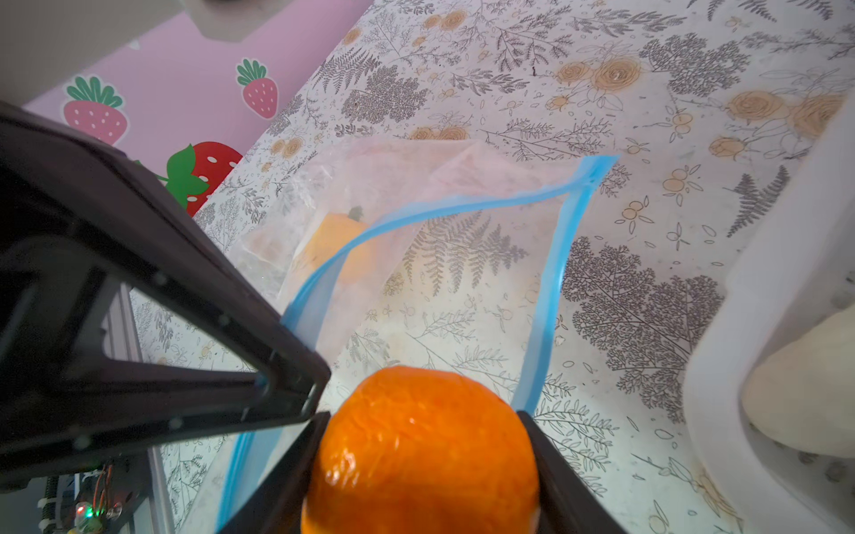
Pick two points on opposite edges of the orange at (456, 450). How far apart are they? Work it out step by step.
Physical size ≈ 5.2 cm
Endpoints: (318, 450), (532, 450)
Size in the image = 532 − 318 = 214 px
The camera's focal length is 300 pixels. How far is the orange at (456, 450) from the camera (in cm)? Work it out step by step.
Depth = focal length × physical size ÷ size in the image = 300 × 5.2 ÷ 214 = 7.3 cm
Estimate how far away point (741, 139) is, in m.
0.224
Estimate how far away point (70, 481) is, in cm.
34.0
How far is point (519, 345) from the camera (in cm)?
23.1
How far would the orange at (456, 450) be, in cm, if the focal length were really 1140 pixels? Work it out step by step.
Depth = focal length × physical size ÷ size in the image = 1140 × 5.2 ÷ 214 = 27.7 cm
